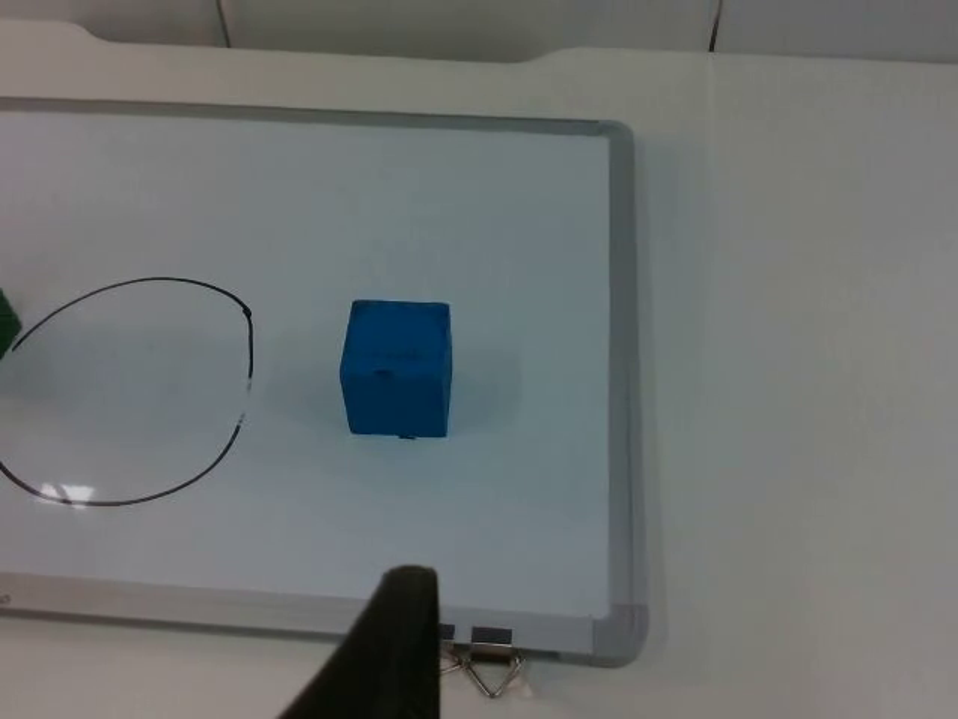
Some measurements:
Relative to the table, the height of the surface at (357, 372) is 6 centimeters.
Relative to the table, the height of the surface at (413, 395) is 4 centimeters.
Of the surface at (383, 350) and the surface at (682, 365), the surface at (682, 365) is lower.
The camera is 38 centimeters above the table.
